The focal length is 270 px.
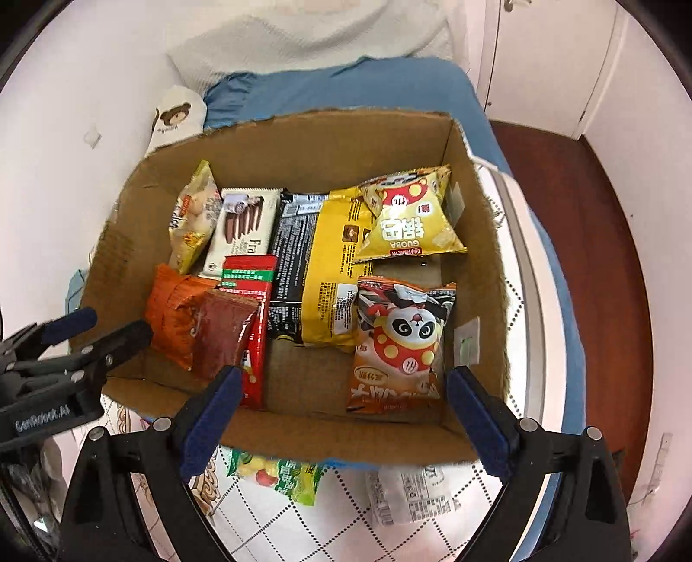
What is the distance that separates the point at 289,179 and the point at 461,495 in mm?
393

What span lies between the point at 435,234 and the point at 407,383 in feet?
0.401

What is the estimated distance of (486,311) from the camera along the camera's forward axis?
0.509 ft

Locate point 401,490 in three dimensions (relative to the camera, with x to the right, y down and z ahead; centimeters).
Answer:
(4.8, 16.9, 18.0)

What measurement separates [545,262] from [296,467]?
341 mm

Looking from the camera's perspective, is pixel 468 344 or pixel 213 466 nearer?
pixel 468 344

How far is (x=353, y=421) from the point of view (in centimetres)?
21.6

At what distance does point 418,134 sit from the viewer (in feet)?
0.701

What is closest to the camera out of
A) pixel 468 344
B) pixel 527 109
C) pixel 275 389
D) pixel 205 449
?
pixel 205 449

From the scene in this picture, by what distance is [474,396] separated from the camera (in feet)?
0.288

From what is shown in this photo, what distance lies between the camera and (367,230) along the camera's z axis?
24.8 centimetres

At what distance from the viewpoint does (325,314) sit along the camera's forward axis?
23.1cm

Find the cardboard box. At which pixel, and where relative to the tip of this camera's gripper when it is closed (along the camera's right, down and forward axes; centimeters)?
(302, 143), offset (-4.3, -18.7, 10.6)

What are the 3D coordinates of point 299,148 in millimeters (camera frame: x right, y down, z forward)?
(-46, -148, 243)

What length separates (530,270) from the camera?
242 mm

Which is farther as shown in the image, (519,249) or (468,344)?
(519,249)

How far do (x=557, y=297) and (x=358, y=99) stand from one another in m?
0.983

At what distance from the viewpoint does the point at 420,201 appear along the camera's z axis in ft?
0.696
